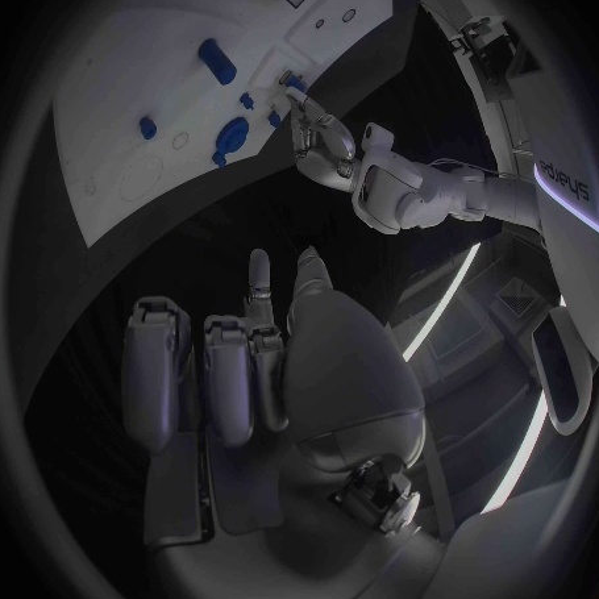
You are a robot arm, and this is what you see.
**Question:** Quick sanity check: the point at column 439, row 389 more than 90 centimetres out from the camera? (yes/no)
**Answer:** Yes

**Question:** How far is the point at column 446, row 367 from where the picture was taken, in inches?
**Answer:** 70.9 inches

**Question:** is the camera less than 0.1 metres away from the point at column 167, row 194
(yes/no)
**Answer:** No

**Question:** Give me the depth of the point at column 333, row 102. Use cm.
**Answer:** 38.3 centimetres

